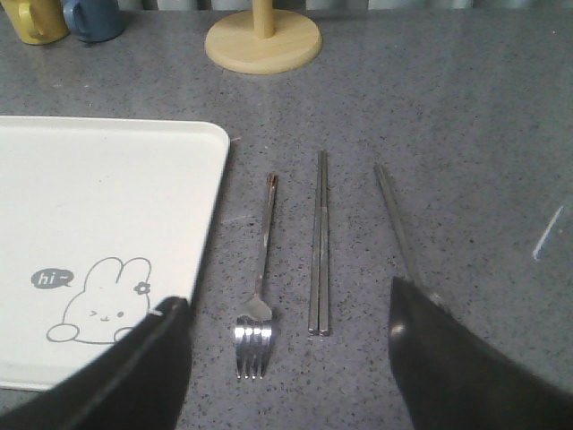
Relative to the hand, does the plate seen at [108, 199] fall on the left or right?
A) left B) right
A)
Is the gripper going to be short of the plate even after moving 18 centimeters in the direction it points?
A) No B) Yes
B)
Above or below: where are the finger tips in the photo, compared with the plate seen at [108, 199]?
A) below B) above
A)
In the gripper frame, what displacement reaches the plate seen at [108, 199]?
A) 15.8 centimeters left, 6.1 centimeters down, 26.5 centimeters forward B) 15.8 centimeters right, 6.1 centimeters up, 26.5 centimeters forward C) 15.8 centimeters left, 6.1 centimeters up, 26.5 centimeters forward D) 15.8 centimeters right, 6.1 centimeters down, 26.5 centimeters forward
A)
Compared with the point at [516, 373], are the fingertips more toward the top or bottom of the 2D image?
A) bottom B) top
B)
